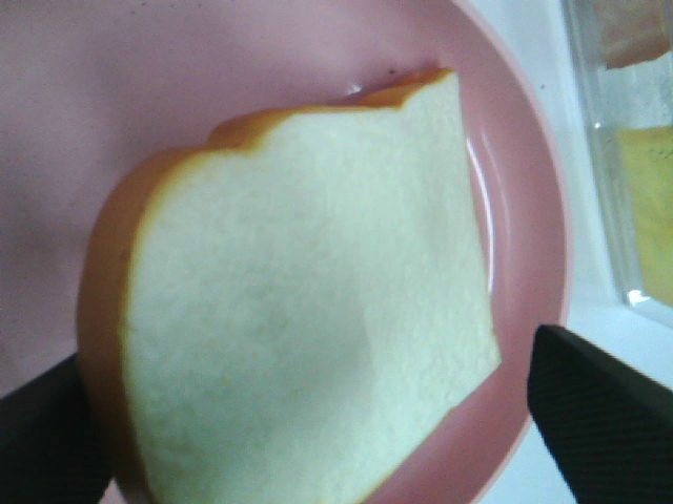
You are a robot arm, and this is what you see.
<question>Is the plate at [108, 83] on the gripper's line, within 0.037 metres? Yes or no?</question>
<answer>No.</answer>
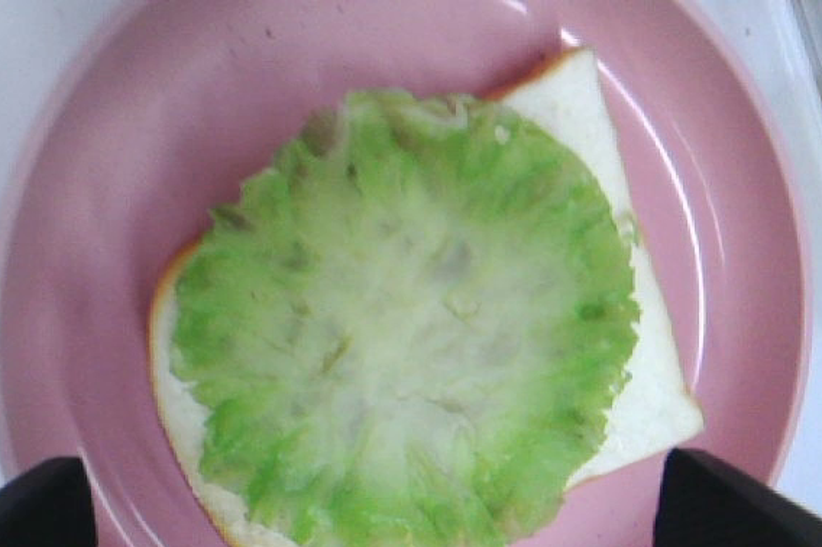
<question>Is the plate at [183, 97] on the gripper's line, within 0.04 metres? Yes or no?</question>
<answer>No.</answer>
